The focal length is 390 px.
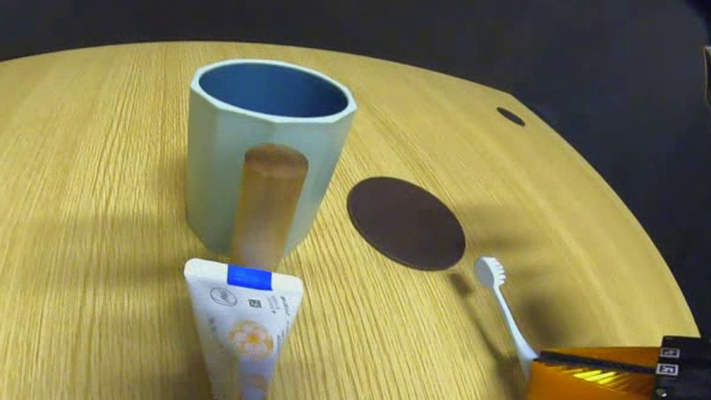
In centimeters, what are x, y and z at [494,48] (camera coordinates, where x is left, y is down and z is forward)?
(-30.2, -34.7, 67.3)

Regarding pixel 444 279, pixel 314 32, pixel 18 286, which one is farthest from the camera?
pixel 314 32

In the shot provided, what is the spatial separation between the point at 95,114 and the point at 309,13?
0.396 metres

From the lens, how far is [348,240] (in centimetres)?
22.7

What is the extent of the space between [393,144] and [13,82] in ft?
1.394

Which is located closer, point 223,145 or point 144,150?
point 223,145

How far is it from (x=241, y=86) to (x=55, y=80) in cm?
29.7

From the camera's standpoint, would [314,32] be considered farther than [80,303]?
Yes

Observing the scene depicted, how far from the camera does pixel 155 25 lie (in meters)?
0.455

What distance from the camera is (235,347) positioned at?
0.398 ft

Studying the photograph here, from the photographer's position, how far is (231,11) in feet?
1.604

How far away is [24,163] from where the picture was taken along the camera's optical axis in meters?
0.196

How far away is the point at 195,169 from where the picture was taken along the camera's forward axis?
0.164m

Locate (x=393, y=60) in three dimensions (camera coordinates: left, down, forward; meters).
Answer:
(-0.084, -0.276, 0.634)

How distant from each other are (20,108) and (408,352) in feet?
1.291

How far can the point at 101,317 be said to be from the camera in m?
0.135

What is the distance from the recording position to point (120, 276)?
15.6cm

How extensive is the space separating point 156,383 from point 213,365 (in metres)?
0.032

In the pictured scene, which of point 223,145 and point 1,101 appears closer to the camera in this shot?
point 223,145

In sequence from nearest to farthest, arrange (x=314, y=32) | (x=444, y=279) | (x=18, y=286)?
(x=18, y=286) → (x=444, y=279) → (x=314, y=32)

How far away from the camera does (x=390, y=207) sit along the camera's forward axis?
262mm

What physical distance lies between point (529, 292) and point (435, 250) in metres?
0.085

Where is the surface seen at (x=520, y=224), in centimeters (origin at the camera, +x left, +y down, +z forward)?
(-14.7, 1.5, 31.8)
